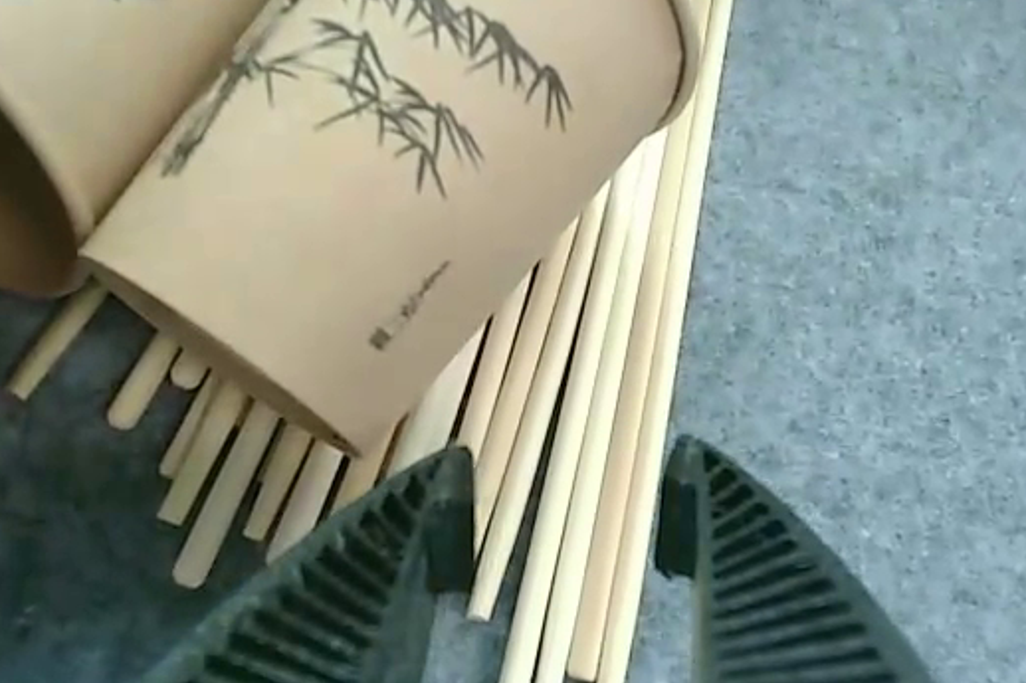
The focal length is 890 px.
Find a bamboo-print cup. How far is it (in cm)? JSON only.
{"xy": [478, 38], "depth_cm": 12.7}
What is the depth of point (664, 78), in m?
0.149
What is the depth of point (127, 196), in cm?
12.5
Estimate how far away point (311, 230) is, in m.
0.120
